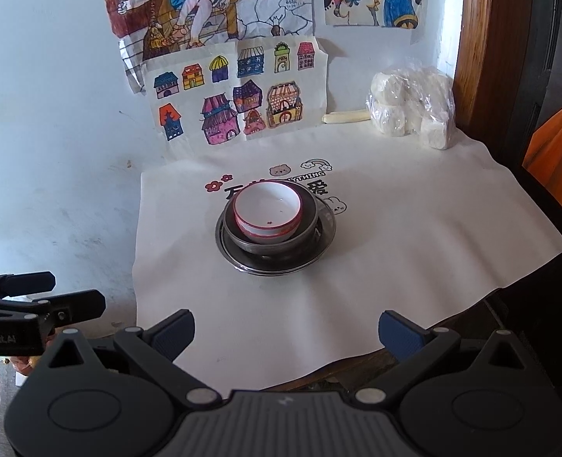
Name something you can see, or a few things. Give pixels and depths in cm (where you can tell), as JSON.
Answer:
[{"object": "teddy-bear drawing", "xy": [372, 0]}, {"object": "white wall", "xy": [42, 128]}, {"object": "larger coloured figure drawing", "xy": [209, 7], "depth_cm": 39.5}, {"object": "cream cloth", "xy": [361, 264], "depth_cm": 38.4}]

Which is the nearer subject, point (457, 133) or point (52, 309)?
point (52, 309)

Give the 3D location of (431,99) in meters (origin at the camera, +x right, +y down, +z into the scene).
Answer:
(0.311, -0.273, 0.499)

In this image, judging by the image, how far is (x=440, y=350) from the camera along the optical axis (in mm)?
69

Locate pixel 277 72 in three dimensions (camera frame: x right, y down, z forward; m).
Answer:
(-0.008, -0.325, 0.535)

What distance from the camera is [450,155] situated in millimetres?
541

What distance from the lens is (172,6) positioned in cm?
37.0

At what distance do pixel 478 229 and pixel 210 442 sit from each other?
505mm

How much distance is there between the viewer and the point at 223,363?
12.11 inches

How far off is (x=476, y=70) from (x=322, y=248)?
60.0 centimetres

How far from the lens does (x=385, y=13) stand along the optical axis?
1.575 feet

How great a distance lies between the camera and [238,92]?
1.771ft

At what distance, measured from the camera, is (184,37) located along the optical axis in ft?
1.390

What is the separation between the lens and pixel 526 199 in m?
0.440

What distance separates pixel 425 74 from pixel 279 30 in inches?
13.11

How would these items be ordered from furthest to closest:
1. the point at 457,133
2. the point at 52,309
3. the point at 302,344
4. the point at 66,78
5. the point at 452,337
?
the point at 457,133
the point at 66,78
the point at 302,344
the point at 52,309
the point at 452,337

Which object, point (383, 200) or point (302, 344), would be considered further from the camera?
point (383, 200)

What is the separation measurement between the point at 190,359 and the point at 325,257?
225 mm
